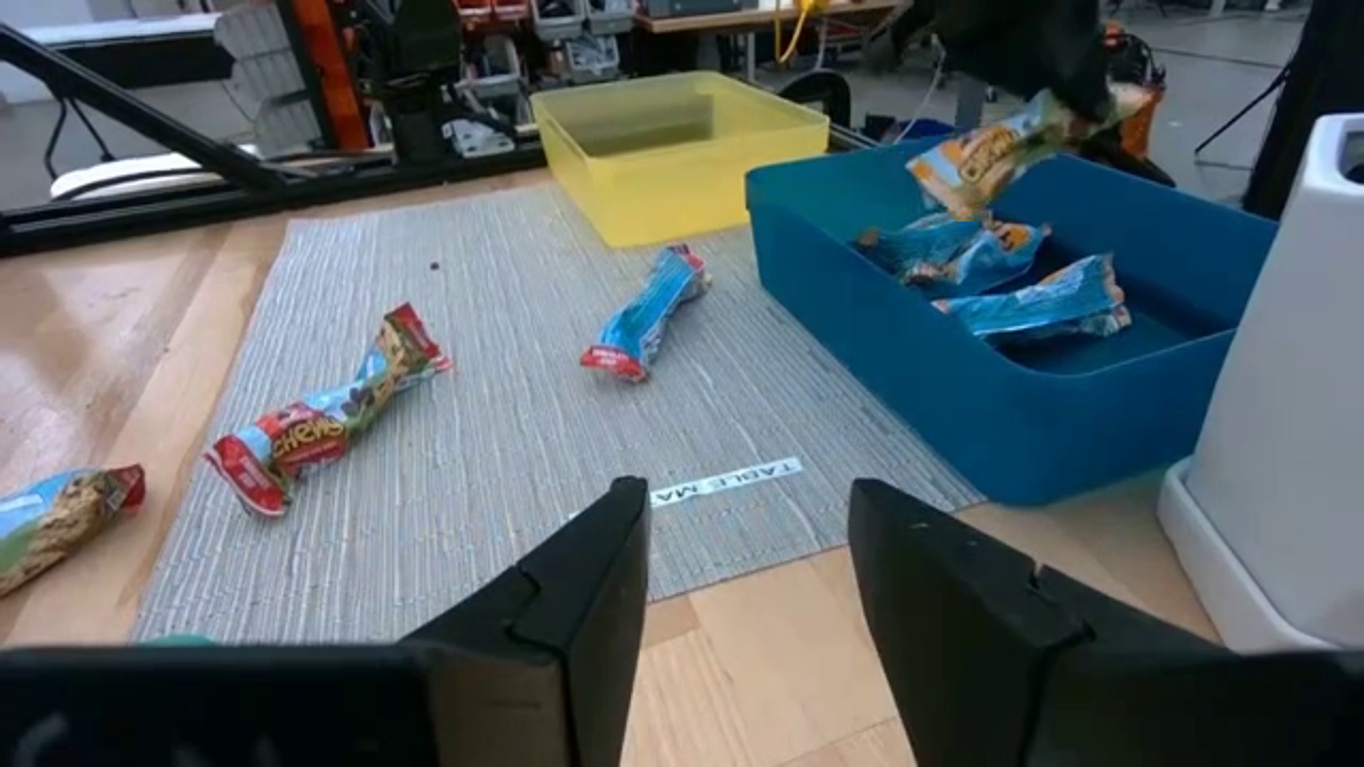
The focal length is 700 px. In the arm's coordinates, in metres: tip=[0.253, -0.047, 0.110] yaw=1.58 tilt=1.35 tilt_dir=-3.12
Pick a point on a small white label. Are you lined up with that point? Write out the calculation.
Small white label: pixel (783, 467)
Going straight down, the gripper lands: below the picture
Gap right in the picture ≈ 0.021 m
Gap up in the picture ≈ 0.148 m
Picture right, in the arm's axes = (cos(yaw), sin(yaw)) = (cos(1.58), sin(1.58)) = (-0.009, 1.000)
Picture up, in the arm's axes = (-sin(yaw), cos(yaw)) = (-1.000, -0.009)
Move = gap right × picture right + gap up × picture up = 0.021 × (-0.009, 1.000) + 0.148 × (-1.000, -0.009) = (-0.148, 0.020) m
New position = tip + move = (0.253, -0.047) + (-0.148, 0.020) = (0.105, -0.027) m
Distance to move = √((-0.148)² + 0.020²) = 0.149 m
Lined up (within 0.02 m)? 0.149 ≥ 0.02, so no
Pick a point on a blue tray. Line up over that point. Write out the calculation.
Blue tray: pixel (1062, 416)
Going straight down, the gripper lands: below the picture
Gap right in the picture ≈ 0.112 m
Gap up in the picture ≈ 0.110 m
Picture right, in the arm's axes = (cos(yaw), sin(yaw)) = (cos(1.58), sin(1.58)) = (-0.009, 1.000)
Picture up, in the arm's axes = (-sin(yaw), cos(yaw)) = (-1.000, -0.009)
Move = gap right × picture right + gap up × picture up = 0.112 × (-0.009, 1.000) + 0.110 × (-1.000, -0.009) = (-0.111, 0.111) m
New position = tip + move = (0.253, -0.047) + (-0.111, 0.111) = (0.142, 0.064) m
Distance to move = √((-0.111)² + 0.111²) = 0.157 m
Lined up to begin with (within 0.02 m)? 0.157 ≥ 0.02, so no
